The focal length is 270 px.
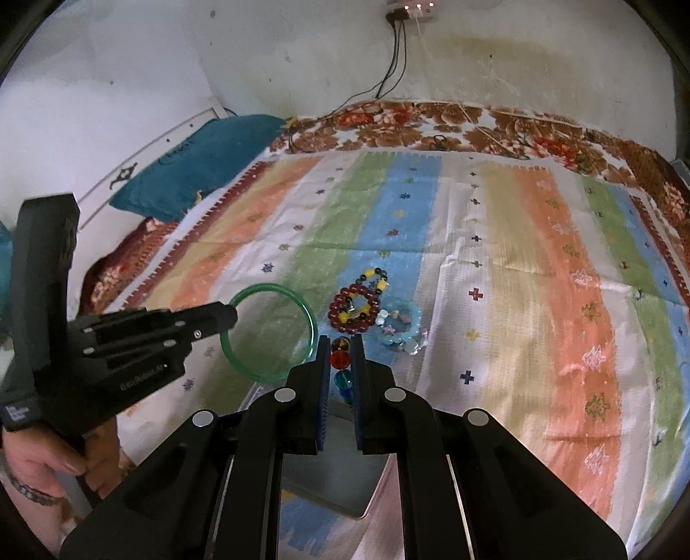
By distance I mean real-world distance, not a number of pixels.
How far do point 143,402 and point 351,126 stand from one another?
37.86 inches

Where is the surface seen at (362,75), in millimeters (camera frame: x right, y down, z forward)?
(65, -749, 746)

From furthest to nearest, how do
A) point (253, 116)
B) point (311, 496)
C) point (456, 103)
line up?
1. point (253, 116)
2. point (456, 103)
3. point (311, 496)

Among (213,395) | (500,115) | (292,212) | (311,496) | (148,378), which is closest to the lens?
(148,378)

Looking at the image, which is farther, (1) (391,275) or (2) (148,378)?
(1) (391,275)

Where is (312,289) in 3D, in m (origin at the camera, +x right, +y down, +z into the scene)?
(-0.047, 0.012, 0.389)

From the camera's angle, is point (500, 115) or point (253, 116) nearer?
point (500, 115)

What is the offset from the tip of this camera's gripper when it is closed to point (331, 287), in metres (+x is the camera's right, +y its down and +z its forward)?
(-0.019, -0.029, 0.258)

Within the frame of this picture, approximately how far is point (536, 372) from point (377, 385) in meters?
0.263

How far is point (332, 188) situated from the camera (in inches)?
22.63

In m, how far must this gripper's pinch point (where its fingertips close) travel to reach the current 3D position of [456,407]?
0.178

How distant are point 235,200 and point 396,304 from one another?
21.76 inches

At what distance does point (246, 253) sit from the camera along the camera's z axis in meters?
0.475

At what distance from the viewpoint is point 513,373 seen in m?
0.240

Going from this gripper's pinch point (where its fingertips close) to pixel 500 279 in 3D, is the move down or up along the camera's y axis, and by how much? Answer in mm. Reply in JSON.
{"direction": "up", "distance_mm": 40}

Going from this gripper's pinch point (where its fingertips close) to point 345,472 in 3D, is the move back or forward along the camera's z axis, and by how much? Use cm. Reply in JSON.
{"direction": "forward", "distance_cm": 8.1}

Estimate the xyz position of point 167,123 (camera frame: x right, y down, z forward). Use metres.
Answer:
(-0.759, -0.680, 0.796)

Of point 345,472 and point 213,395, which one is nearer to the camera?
point 345,472

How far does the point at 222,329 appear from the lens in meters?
0.166

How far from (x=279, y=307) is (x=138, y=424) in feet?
0.965

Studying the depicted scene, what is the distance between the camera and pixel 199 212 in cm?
66.1

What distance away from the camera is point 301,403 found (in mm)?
77

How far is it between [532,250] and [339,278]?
31.1cm

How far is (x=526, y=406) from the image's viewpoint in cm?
21.1

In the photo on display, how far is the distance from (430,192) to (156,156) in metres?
1.032

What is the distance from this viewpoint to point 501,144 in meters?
0.583

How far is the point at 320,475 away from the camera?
212 millimetres
